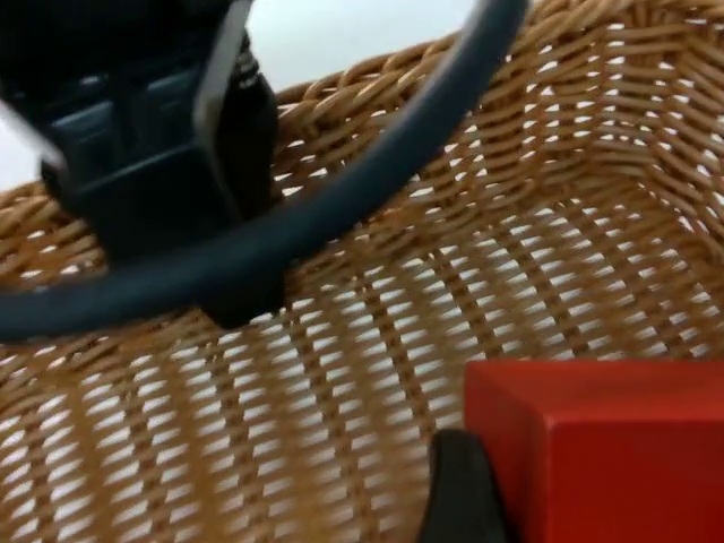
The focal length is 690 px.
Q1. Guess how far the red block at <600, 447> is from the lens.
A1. 0.080 m

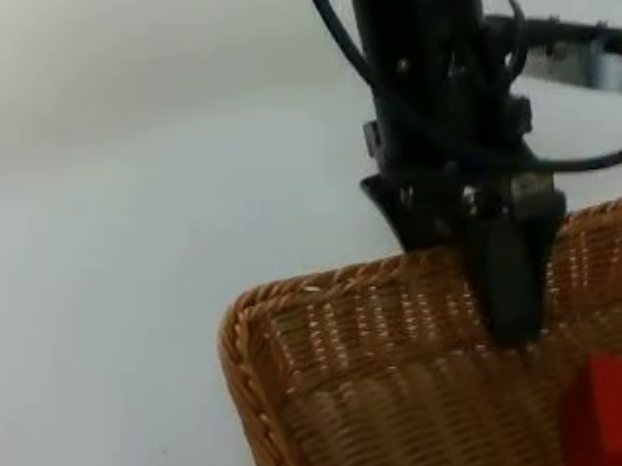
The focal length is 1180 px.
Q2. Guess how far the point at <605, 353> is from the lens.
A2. 0.633 m

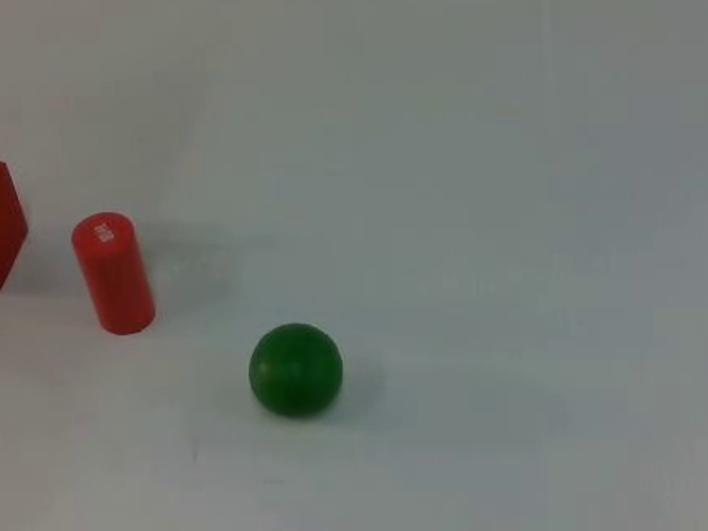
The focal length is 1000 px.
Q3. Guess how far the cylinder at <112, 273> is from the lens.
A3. 0.473 m

